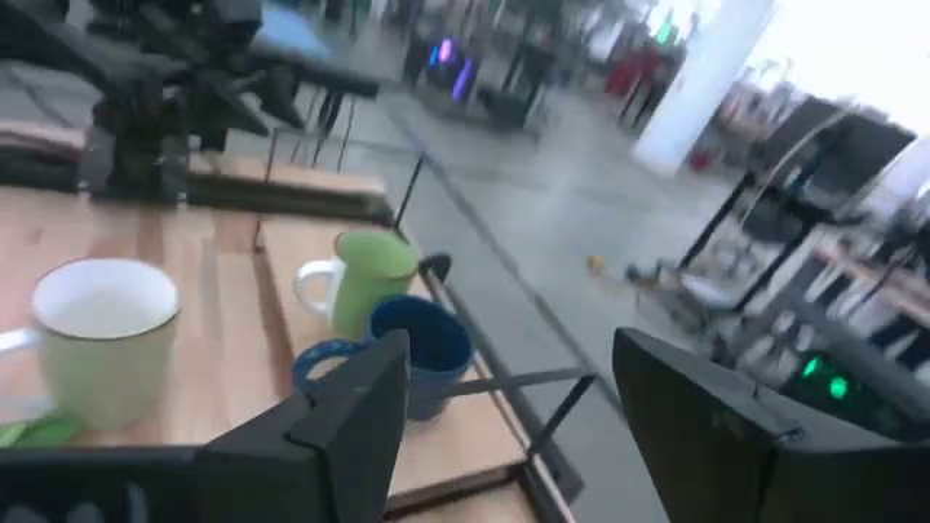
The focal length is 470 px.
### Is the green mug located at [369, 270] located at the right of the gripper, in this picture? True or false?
false

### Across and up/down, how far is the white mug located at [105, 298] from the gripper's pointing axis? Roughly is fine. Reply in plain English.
The sideways and vertical offset from the gripper's axis to the white mug located at [105, 298] is 28 cm left and 9 cm down.

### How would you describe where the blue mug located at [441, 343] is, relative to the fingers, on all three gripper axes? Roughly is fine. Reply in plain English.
The move that takes the tool tip to the blue mug located at [441, 343], in its own frame, is 4 cm left, 19 cm down and 32 cm forward.

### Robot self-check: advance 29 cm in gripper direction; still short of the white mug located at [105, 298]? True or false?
false

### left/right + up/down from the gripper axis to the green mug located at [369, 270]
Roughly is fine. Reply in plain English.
The alignment correction needed for the green mug located at [369, 270] in the gripper's frame is 11 cm left and 11 cm down.

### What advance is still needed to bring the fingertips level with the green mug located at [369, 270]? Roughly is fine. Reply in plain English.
Counting only the direction the gripper points, the green mug located at [369, 270] is ahead of the jaw tips by 33 cm.

